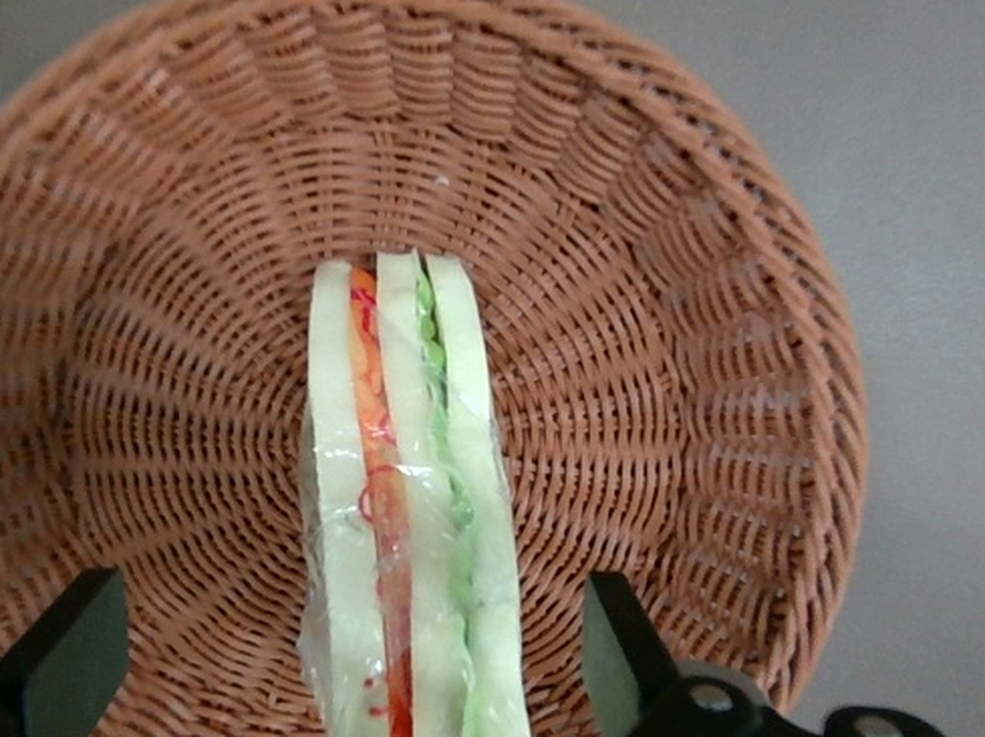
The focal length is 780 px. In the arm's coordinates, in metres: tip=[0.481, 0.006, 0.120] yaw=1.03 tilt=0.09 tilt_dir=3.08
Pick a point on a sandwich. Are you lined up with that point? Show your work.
Sandwich: at (409, 546)
Spot straight below the gripper: (371, 542)
Gap right in the image ≈ 0.009 m
Gap up in the image ≈ -0.002 m
Image right, in the arm's axes = (cos(yaw), sin(yaw)) = (cos(1.03), sin(1.03)) = (0.515, 0.857)
Image up, in the arm's axes = (-sin(yaw), cos(yaw)) = (-0.857, 0.515)
Move = gap right * image right + gap up * image up = 0.009 * (0.515, 0.857) + (-0.002) * (-0.857, 0.515) = (0.006, 0.007) m
Goal = tip + move = (0.481, 0.006) + (0.006, 0.007) = (0.487, 0.013) m
Distance to move = sqrt(0.006^2 + 0.007^2) = 0.009 m
Lined up (within 0.02 m)? 0.009 < 0.02, so yes
